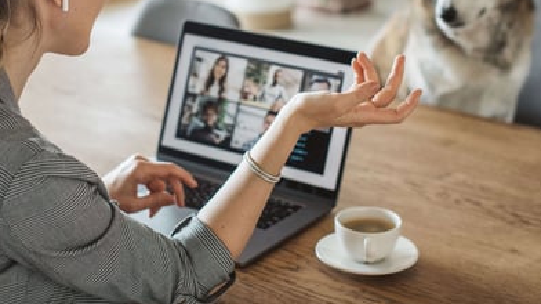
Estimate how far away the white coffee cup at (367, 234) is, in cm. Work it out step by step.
Endpoints: (334, 232), (401, 232)
True size ≈ 9.4 cm
Size in pixels = 401 − 334 = 67 px
Focal length ≈ 1080 px
Distance from the camera = focal length × true size ÷ size in pixels = 1080 × 9.4 ÷ 67 = 151.5 cm
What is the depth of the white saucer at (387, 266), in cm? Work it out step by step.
Endpoints: (314, 252), (419, 257)
True size ≈ 14.7 cm
Size in pixels = √((419 − 314)² + (257 − 252)²) = 105 px
Distance from the camera = focal length × true size ÷ size in pixels = 1080 × 14.7 ÷ 105 = 151.2 cm
